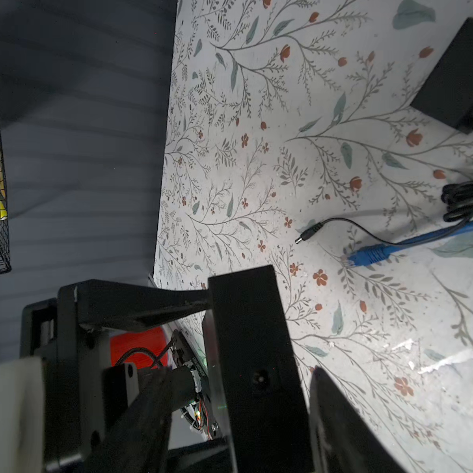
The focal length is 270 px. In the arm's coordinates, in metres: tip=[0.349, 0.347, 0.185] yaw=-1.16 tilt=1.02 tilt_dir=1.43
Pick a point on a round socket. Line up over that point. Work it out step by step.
Round socket: pixel (261, 376)
Going straight down, the gripper lands at: (237, 382)
Gap right in the picture ≈ 0.006 m
Gap up in the picture ≈ 0.002 m
Picture right, in the arm's axes = (cos(yaw), sin(yaw)) = (cos(-1.16), sin(-1.16)) = (0.399, -0.917)
Picture up, in the arm's axes = (-sin(yaw), cos(yaw)) = (0.917, 0.399)
Move = gap right × picture right + gap up × picture up = 0.006 × (0.399, -0.917) + 0.002 × (0.917, 0.399) = (0.004, -0.005) m
New position = tip + move = (0.349, 0.347) + (0.004, -0.005) = (0.353, 0.342) m
Length of the move = √(0.004² + (-0.005)²) = 0.006 m
Already lined up (within 0.02 m)? 0.006 < 0.02, so yes
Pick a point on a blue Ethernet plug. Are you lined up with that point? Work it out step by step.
Blue Ethernet plug: pixel (367, 256)
Going straight down, the gripper lands at: (237, 382)
Gap right in the picture ≈ -0.036 m, ignoring height (the point only appears right of the landing spot because of the viewpoint)
Gap up in the picture ≈ 0.029 m
Picture right, in the arm's axes = (cos(yaw), sin(yaw)) = (cos(-1.16), sin(-1.16)) = (0.399, -0.917)
Picture up, in the arm's axes = (-sin(yaw), cos(yaw)) = (0.917, 0.399)
Move = gap right × picture right + gap up × picture up = -0.036 × (0.399, -0.917) + 0.029 × (0.917, 0.399) = (0.012, 0.045) m
New position = tip + move = (0.349, 0.347) + (0.012, 0.045) = (0.361, 0.392) m
Length of the move = √(0.012² + 0.045²) = 0.047 m
Lined up (within 0.02 m)? 0.047 ≥ 0.02, so no
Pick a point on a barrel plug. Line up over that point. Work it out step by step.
Barrel plug: pixel (304, 238)
Going straight down, the gripper lands at: (237, 382)
Gap right in the picture ≈ -0.107 m, ignoring height (the point only appears right of the landing spot because of the viewpoint)
Gap up in the picture ≈ 0.041 m
Picture right, in the arm's axes = (cos(yaw), sin(yaw)) = (cos(-1.16), sin(-1.16)) = (0.399, -0.917)
Picture up, in the arm's axes = (-sin(yaw), cos(yaw)) = (0.917, 0.399)
Move = gap right × picture right + gap up × picture up = -0.107 × (0.399, -0.917) + 0.041 × (0.917, 0.399) = (-0.005, 0.114) m
New position = tip + move = (0.349, 0.347) + (-0.005, 0.114) = (0.344, 0.461) m
Length of the move = √((-0.005)² + 0.114²) = 0.114 m
Already lined up (within 0.02 m)? 0.114 ≥ 0.02, so no
